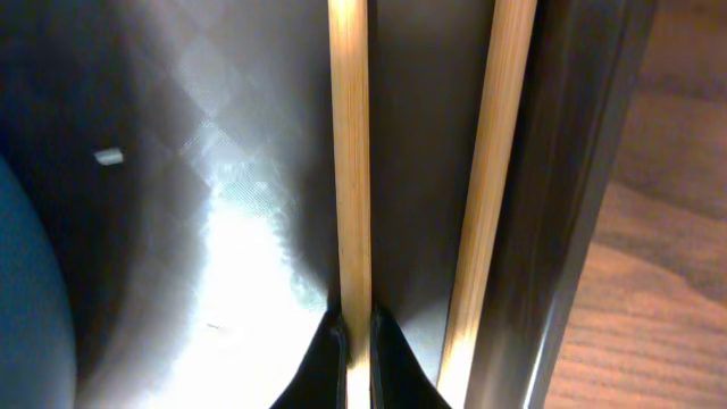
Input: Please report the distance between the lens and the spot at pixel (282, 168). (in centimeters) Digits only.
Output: 8.7
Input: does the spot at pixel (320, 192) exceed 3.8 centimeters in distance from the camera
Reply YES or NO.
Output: YES
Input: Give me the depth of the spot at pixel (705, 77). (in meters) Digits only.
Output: 0.078
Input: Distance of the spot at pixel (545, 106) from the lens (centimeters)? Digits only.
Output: 7.7
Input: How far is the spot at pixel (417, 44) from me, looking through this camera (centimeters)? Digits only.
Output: 7.7
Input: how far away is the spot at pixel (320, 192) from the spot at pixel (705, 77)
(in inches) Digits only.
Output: 3.4
